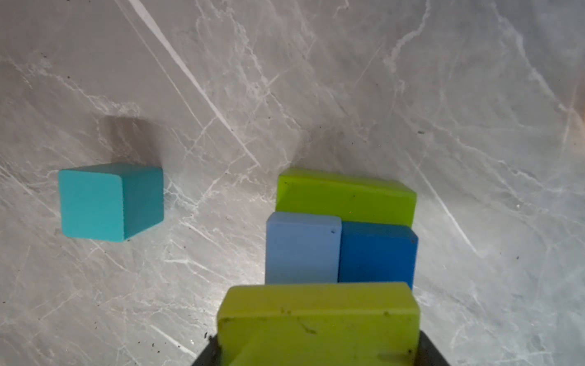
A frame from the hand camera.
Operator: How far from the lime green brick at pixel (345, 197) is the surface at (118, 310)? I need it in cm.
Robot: 15.6
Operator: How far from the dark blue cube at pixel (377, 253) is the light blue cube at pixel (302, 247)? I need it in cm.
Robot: 3.0
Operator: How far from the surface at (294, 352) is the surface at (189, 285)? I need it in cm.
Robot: 10.6
